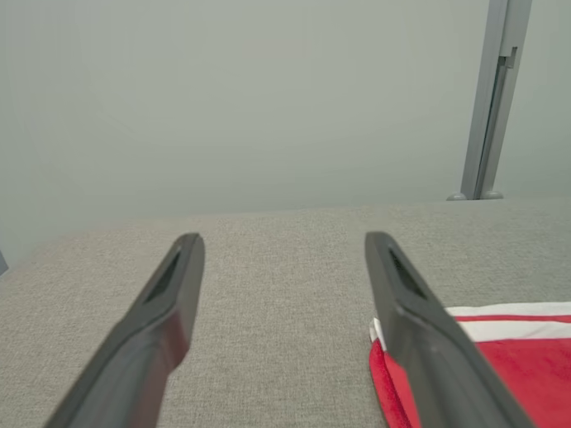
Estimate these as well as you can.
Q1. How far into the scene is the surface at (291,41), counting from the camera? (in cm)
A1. 65.3

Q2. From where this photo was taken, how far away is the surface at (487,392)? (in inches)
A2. 2.5

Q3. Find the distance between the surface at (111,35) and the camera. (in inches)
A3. 25.3

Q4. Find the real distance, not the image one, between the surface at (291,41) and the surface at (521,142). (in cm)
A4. 46.1

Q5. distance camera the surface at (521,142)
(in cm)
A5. 73.4

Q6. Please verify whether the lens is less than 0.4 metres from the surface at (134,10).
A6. no

